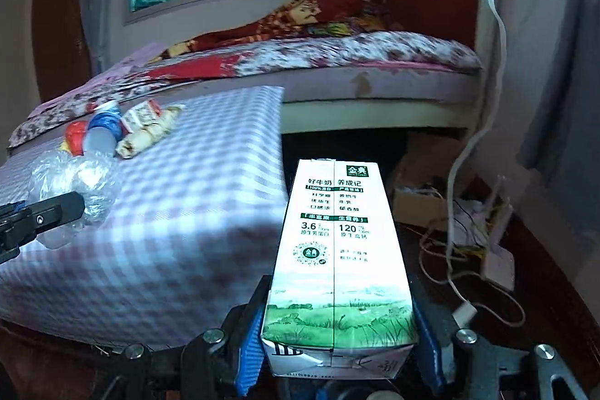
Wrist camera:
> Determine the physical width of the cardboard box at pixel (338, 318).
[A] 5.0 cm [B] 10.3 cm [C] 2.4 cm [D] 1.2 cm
A
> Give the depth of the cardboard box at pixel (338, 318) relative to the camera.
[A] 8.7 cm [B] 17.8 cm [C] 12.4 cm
A
